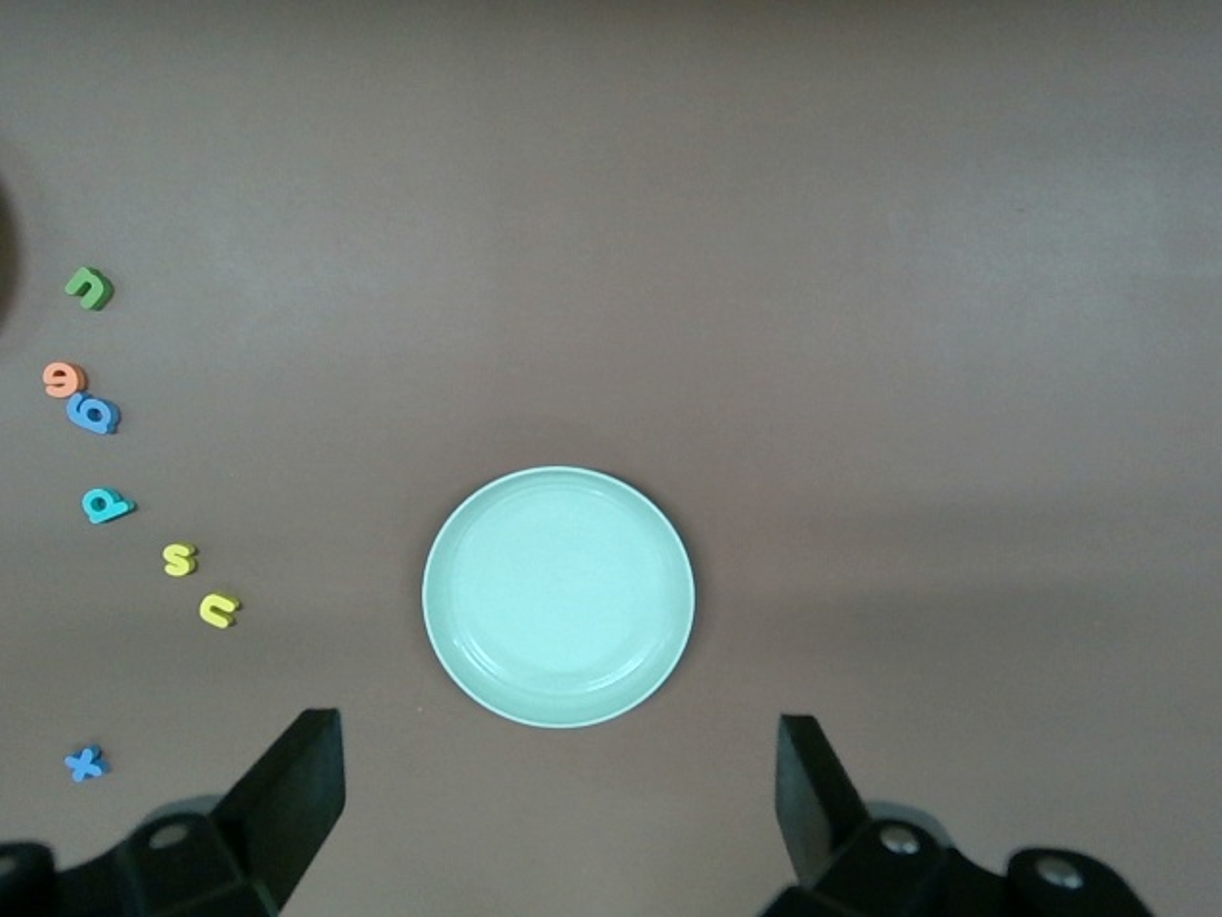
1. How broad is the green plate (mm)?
That'd be about 201 mm.
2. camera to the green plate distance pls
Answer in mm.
I'd say 560 mm.
